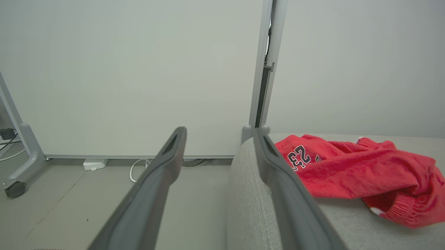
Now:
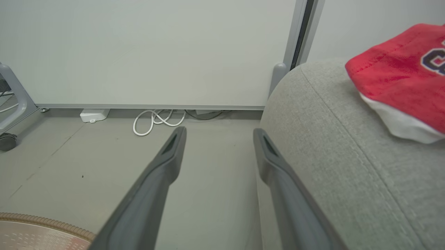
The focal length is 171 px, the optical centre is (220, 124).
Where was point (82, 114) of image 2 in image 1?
[85, 163]
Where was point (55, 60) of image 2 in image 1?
[70, 121]
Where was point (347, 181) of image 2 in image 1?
[252, 215]
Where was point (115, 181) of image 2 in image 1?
hidden
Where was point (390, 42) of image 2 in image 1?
[278, 143]
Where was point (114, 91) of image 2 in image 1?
[116, 145]
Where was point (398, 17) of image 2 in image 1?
[325, 93]
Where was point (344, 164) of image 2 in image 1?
[252, 206]
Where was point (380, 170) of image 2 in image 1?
[262, 209]
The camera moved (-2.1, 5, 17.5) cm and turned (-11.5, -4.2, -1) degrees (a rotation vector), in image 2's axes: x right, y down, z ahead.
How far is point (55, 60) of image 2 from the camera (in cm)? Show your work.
Match in image 1: (70, 121)
Lens distortion: too large to triangulate
Depth ≈ 54.0 cm
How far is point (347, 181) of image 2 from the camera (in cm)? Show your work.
Match in image 1: (252, 215)
Lens distortion: small
Without the rotation = (252, 215) rotated by (11.5, 4.2, 1) degrees = (261, 176)
Disparity in x = 261 - 347 = -86 px
Pixels from centre = 261 - 220 = 41 px
Depth = (focal length * move right - pixels from centre * move ahead) / disparity = (171 * (-2.1) - 41 * 17.5) / (-86) = (-359.1 - 717.5) / (-86) = -1076.6 / (-86) = 12.5 cm
